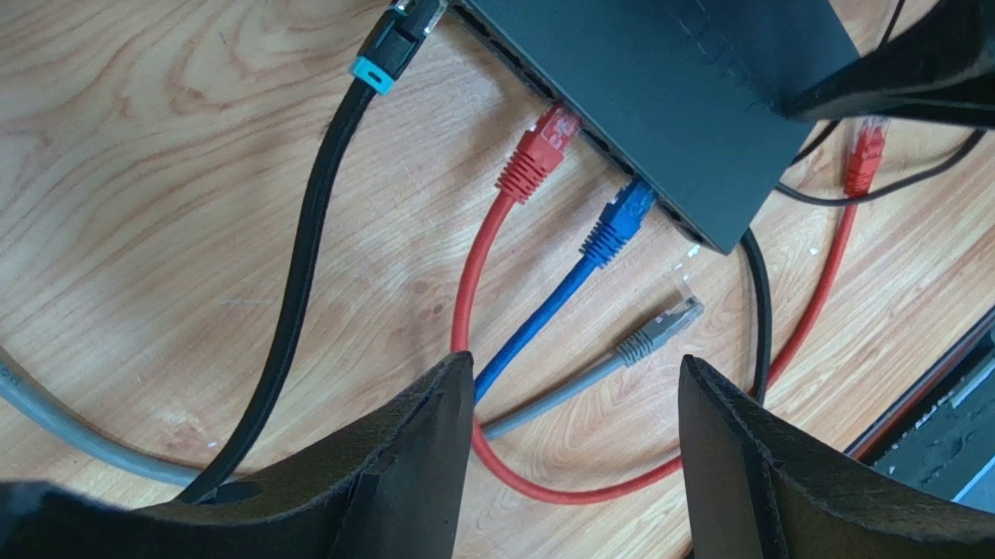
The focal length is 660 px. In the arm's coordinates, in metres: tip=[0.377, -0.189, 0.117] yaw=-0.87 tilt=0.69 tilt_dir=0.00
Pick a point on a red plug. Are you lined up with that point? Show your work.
Red plug: at (540, 150)
Where the gripper would land, going straight down: (438, 250)
Error right in the picture ≈ 0.029 m
Error up in the picture ≈ 0.039 m
Picture right, in the arm's axes = (cos(yaw), sin(yaw)) = (cos(-0.87), sin(-0.87)) = (0.645, -0.764)
Picture up, in the arm's axes = (-sin(yaw), cos(yaw)) = (0.764, 0.645)
Move = error right · picture right + error up · picture up = 0.029 · (0.645, -0.764) + 0.039 · (0.764, 0.645) = (0.049, 0.003) m
Target = tip + move = (0.377, -0.189) + (0.049, 0.003) = (0.426, -0.186) m
Length of the move = √(0.049² + 0.003²) = 0.049 m
Lined up (within 0.02 m)? 0.049 ≥ 0.02, so no
